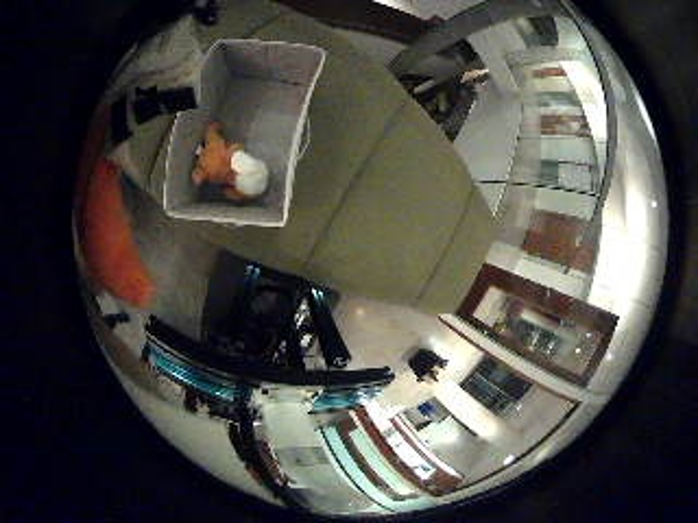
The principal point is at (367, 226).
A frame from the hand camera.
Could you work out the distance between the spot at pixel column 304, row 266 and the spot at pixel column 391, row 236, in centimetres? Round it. 31 centimetres
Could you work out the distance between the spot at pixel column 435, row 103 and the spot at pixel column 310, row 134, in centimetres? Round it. 517 centimetres
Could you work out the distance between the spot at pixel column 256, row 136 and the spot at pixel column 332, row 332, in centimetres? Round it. 54 centimetres
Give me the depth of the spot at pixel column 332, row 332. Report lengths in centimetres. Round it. 39 centimetres
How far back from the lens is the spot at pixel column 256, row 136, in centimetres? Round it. 31 centimetres
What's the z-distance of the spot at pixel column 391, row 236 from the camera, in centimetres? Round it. 58 centimetres
